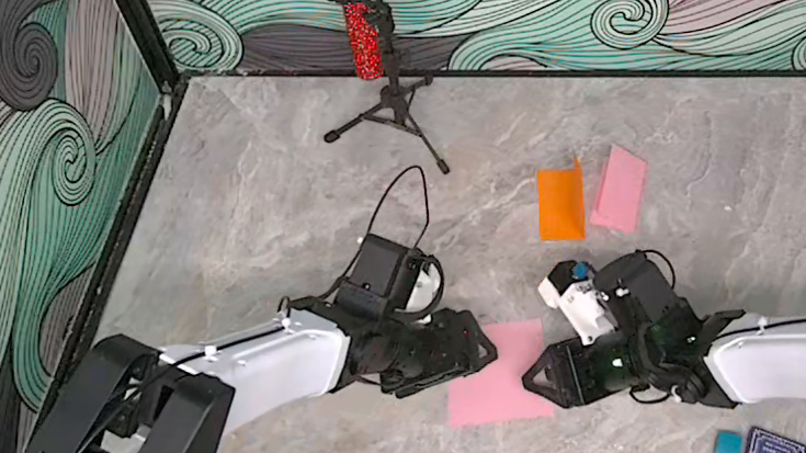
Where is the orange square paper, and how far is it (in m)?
(560, 201), 1.077 m
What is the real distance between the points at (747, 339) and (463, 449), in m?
0.372
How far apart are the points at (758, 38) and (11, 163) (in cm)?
101.9
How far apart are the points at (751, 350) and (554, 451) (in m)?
0.324
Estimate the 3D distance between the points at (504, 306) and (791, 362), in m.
0.449
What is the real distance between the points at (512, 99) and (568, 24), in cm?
14.3
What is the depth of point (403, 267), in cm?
76.1
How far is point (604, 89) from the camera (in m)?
1.228
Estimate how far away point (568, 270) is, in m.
0.866
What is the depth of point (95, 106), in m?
1.086
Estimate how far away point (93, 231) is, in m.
1.073
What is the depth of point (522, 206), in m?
1.078
